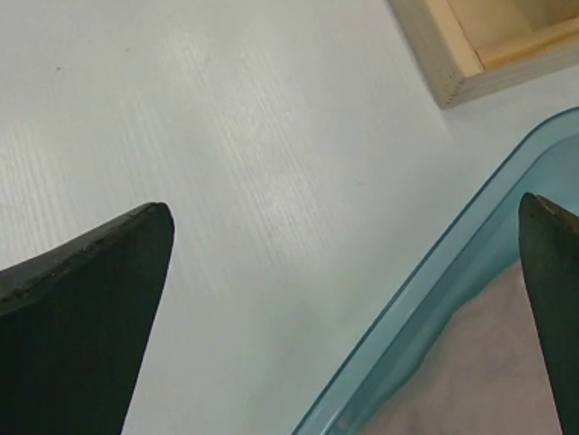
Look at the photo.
For the fingertips to be even with the pink-mauve garment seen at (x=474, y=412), the arm must advance 0.7 centimetres.
Relative to the gripper, the pink-mauve garment is on the right.
